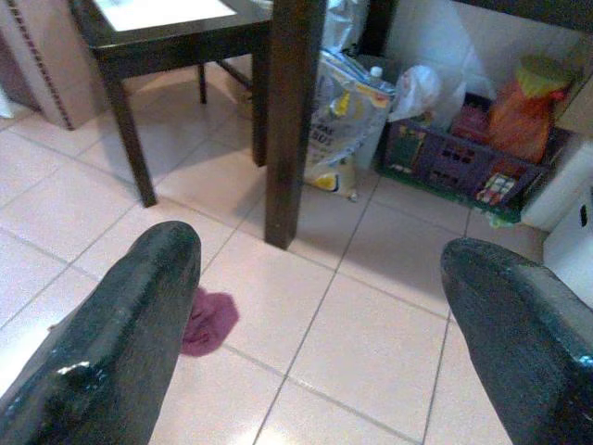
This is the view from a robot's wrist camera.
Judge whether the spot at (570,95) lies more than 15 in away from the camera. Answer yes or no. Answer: Yes.
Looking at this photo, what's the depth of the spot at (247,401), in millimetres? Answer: The range from the camera to the spot at (247,401) is 713 mm.
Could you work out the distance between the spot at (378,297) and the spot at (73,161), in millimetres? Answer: The actual distance between the spot at (378,297) and the spot at (73,161) is close to 902 mm.
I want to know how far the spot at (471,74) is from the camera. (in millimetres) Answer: The spot at (471,74) has a depth from the camera of 1113 mm.
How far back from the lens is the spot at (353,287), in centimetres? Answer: In this image, the depth of the spot at (353,287) is roughly 88.6 cm.
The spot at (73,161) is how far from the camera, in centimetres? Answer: The spot at (73,161) lies at roughly 104.9 cm from the camera.
